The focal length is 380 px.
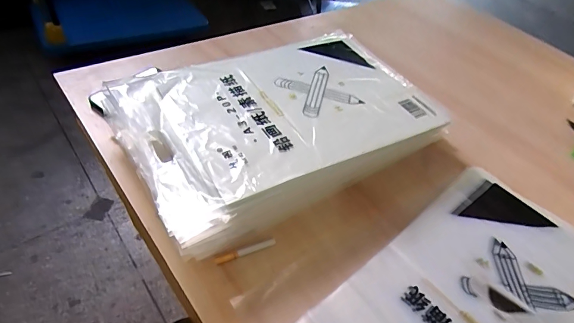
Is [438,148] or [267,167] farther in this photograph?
[438,148]

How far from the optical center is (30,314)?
1.132 meters

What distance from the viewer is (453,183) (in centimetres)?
63.9

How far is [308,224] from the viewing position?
52.4 cm

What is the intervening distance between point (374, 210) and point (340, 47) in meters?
0.365

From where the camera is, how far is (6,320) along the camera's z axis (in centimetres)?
111.2

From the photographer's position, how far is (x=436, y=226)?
22.44 inches

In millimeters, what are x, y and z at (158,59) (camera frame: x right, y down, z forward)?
(-270, -213, 792)

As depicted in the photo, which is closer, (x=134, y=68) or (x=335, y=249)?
(x=335, y=249)

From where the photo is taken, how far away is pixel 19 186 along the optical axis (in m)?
1.464

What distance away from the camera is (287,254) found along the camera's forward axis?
1.640 feet

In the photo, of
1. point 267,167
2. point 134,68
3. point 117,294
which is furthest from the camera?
point 117,294

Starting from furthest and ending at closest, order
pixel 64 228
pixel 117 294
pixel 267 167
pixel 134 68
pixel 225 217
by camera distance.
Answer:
pixel 64 228
pixel 117 294
pixel 134 68
pixel 267 167
pixel 225 217

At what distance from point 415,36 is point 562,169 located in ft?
1.657

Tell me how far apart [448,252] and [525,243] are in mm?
131

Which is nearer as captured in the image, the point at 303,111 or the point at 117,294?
the point at 303,111

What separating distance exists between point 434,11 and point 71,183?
4.604 feet

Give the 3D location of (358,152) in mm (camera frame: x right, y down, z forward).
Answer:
(104, -13, 552)

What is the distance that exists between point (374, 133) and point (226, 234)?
274 mm

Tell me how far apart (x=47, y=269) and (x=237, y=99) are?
1.044 metres

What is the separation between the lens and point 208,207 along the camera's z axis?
45.8cm

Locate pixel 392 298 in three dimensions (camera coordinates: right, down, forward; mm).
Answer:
(133, 173, 476)

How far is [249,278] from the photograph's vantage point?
47.4 centimetres
